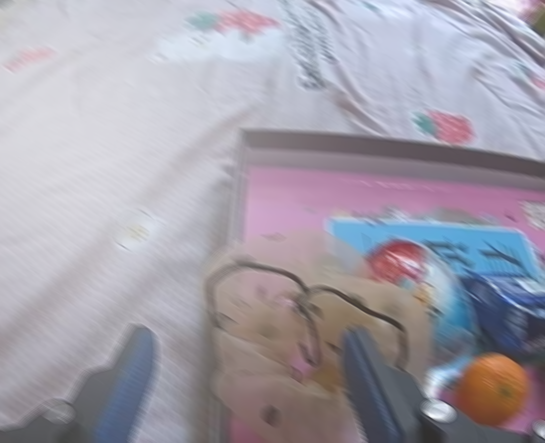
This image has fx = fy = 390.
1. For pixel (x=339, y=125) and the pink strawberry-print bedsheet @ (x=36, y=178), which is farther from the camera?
Pixel (x=339, y=125) is the farther one.
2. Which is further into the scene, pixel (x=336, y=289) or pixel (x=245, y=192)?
Pixel (x=245, y=192) is the more distant one.
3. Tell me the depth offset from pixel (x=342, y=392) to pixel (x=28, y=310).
2.0 inches, approximately.
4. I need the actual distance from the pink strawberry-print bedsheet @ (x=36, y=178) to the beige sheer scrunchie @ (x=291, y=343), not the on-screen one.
Roughly 9.2 inches.
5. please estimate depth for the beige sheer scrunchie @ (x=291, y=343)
Roughly 6.0 inches from the viewpoint.
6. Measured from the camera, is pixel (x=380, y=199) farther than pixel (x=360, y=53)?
no
